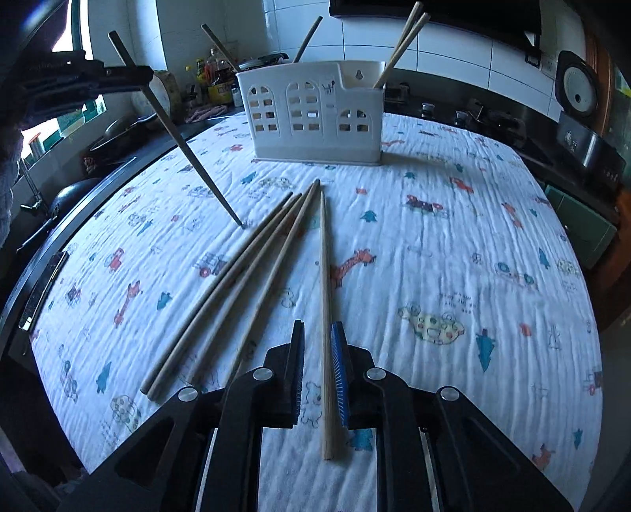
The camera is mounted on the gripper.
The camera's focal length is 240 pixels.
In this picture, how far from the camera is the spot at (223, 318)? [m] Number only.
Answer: 0.165
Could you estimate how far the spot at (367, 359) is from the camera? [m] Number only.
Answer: 0.087
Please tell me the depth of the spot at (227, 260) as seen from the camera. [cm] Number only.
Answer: 20.8
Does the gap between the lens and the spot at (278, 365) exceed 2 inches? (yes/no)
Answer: yes
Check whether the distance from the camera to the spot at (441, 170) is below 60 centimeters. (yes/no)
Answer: yes
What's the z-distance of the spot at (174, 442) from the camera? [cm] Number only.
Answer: 4.4
